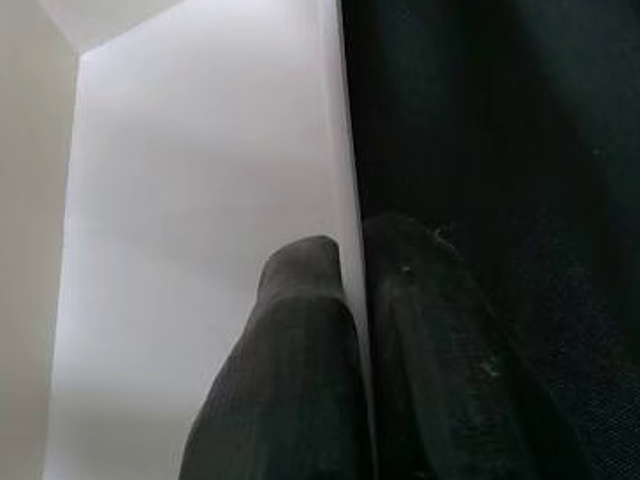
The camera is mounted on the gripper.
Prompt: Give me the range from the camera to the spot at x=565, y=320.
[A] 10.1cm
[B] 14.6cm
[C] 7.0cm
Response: [A] 10.1cm

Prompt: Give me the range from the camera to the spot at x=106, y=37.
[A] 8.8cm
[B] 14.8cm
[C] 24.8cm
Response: [B] 14.8cm

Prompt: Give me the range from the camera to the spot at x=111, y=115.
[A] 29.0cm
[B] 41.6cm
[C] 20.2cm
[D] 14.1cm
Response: [D] 14.1cm

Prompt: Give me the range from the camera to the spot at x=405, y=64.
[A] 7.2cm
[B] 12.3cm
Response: [B] 12.3cm

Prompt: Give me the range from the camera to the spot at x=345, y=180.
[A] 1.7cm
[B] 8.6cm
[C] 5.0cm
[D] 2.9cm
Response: [B] 8.6cm

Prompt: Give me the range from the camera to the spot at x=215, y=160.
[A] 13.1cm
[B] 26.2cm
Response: [A] 13.1cm

